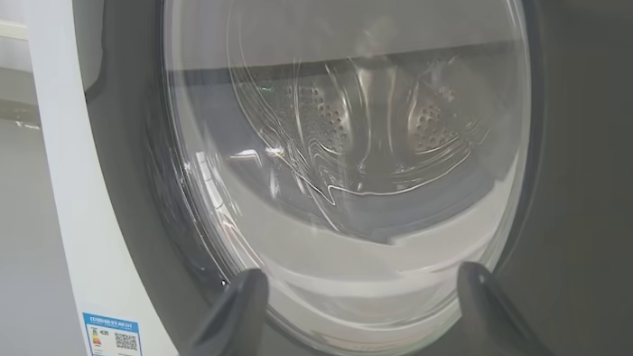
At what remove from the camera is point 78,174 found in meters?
0.47

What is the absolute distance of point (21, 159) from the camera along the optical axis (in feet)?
3.85

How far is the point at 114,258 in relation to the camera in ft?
1.66

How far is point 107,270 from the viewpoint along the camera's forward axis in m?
0.51

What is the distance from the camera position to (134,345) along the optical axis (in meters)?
0.56

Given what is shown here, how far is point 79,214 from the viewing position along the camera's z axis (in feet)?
1.60

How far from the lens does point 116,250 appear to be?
500 mm

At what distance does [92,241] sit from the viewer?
50.0cm

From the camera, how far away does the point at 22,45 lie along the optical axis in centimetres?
144.4
